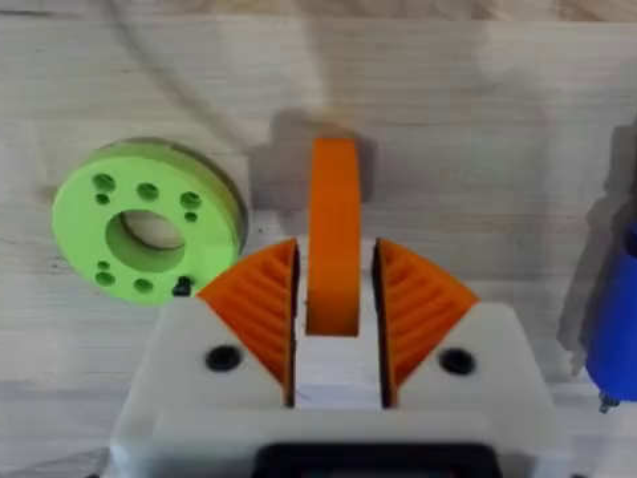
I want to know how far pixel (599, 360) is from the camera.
26.5 cm.
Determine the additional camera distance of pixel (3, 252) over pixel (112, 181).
4.3 cm.
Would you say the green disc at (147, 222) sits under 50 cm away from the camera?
Yep.
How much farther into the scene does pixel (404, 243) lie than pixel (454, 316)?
12.2 cm.
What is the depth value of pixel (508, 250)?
26.1 cm.
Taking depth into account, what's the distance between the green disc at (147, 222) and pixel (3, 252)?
8.7 cm.
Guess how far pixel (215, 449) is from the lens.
9.9 cm.
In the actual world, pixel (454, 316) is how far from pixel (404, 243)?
12.4 cm.
